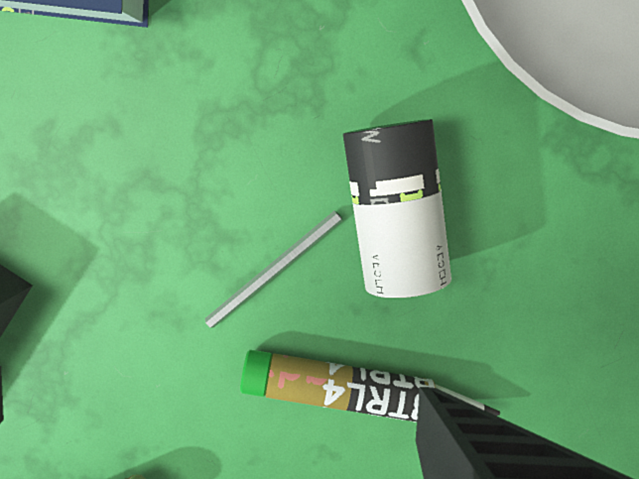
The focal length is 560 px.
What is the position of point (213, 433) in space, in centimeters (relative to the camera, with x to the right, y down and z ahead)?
(-4.7, 8.7, 25.0)

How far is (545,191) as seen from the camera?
226 mm

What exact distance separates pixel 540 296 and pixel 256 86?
14.5cm

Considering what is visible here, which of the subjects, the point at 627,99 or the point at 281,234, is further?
the point at 281,234

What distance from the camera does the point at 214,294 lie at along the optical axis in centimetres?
23.6

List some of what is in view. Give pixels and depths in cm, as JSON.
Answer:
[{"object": "marker", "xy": [337, 386], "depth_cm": 22.6}, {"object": "battery", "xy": [398, 208], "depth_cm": 19.5}]

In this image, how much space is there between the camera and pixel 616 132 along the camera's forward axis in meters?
0.183

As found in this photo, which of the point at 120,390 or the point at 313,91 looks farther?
the point at 120,390

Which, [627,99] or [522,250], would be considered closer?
[627,99]

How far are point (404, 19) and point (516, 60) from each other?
0.169ft

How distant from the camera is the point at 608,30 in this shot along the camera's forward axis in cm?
20.9

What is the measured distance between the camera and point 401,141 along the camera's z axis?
190 mm

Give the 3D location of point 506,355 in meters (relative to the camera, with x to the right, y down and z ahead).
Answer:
(0.080, 0.050, 0.241)

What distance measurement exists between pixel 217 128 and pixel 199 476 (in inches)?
6.14

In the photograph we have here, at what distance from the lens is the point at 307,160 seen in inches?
8.82

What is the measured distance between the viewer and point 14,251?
233 mm

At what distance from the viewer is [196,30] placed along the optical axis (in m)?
0.214

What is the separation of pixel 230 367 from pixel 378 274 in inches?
3.28
